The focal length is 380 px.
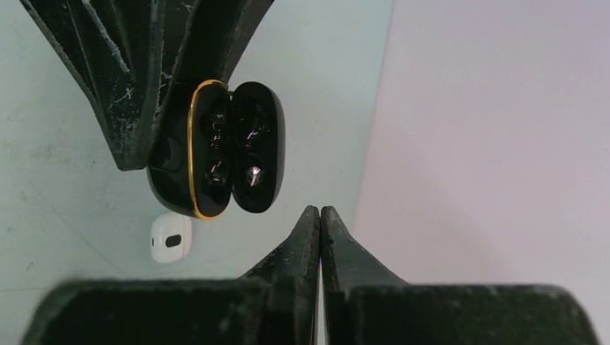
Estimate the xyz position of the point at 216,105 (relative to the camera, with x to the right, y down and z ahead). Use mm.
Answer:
(-33, -25, 143)

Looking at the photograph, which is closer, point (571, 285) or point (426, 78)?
point (571, 285)

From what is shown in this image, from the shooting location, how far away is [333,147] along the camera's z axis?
702 millimetres

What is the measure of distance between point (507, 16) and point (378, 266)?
2.570ft

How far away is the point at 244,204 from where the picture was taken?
0.161 m

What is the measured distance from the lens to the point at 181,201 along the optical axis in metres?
0.143

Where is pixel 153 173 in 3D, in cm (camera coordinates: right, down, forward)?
(-5.7, 0.0, 14.6)

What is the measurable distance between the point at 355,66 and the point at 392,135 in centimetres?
16.7

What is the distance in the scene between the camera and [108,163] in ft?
1.183

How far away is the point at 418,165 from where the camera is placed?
29.74 inches

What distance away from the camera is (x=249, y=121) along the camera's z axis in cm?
15.3

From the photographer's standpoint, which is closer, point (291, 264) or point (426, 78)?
point (291, 264)

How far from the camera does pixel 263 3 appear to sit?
0.145 metres

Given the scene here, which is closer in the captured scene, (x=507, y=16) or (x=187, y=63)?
(x=187, y=63)

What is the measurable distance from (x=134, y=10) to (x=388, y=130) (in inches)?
28.44

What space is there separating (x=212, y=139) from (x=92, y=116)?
0.255 meters

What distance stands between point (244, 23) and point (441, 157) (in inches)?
25.89

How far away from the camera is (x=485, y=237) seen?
66.9cm

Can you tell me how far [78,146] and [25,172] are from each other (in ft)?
0.145

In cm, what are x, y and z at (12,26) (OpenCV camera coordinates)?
(-21.6, -10.8, 28.6)

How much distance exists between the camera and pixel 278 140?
0.495 feet

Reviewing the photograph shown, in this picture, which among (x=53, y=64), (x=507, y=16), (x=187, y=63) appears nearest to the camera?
(x=187, y=63)

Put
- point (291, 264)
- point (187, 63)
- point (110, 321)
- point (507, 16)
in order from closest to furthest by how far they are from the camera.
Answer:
point (110, 321) → point (291, 264) → point (187, 63) → point (507, 16)
